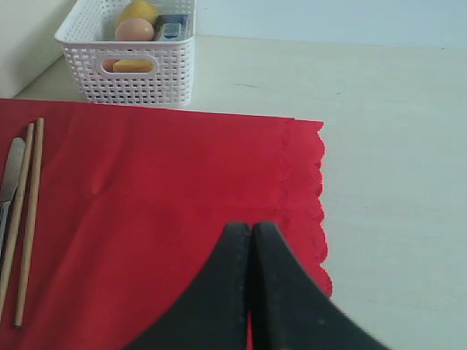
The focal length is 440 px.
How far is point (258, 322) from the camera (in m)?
0.095
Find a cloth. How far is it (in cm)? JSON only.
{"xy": [143, 185], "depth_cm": 41.6}
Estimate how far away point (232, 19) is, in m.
0.672
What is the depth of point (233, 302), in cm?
7.8
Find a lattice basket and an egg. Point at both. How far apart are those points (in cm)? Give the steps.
Lattice basket: pixel (84, 34), depth ≈ 56.3 cm
Egg: pixel (136, 28), depth ≈ 57.9 cm
Gap in the image plane ≈ 6.3 cm
Depth gap = 57.9 - 56.3 = 1.6 cm
Distance = sqrt(gap in the image plane^2 + depth gap^2) = sqrt(6.3^2 + 1.6^2) = 6.5 cm
